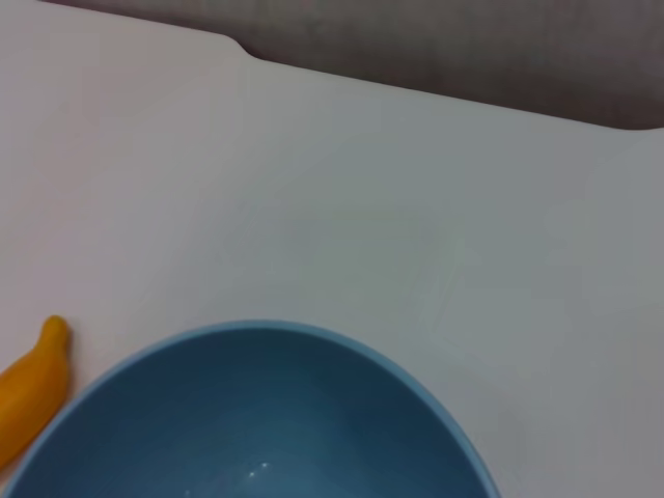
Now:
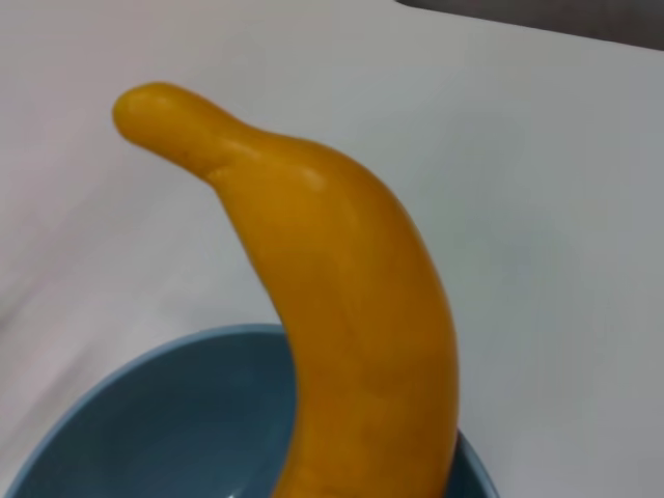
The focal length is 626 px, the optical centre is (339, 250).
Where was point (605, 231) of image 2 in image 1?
[381, 224]
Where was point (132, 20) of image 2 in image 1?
[13, 60]
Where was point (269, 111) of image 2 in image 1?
[125, 134]
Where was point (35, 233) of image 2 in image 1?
out of view
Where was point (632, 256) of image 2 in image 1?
[398, 241]
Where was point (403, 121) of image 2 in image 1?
[238, 143]
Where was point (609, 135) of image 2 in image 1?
[394, 155]
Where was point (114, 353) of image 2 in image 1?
out of view
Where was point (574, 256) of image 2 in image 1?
[356, 242]
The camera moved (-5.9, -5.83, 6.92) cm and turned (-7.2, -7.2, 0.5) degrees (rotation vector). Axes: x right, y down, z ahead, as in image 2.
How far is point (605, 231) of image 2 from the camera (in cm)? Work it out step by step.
In image 1: (381, 224)
Lens distortion: small
Without the rotation = (381, 224) rotated by (7.2, 7.2, -0.5) degrees = (462, 142)
Disparity in x = 462 − 605 = -143 px
Pixels from centre = 462 − 339 = 123 px
Depth = (focal length × move right − pixels from centre × move ahead) / disparity = (626 × (-5.9) − 123 × 6.92) / (-143) = (-3693.4 − 851.16) / (-143) = -4544.56 / (-143) = 31.8 cm
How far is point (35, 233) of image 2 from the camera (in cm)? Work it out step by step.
In image 1: out of view, so can't triangulate
Depth by eye ≈ 41.8 cm
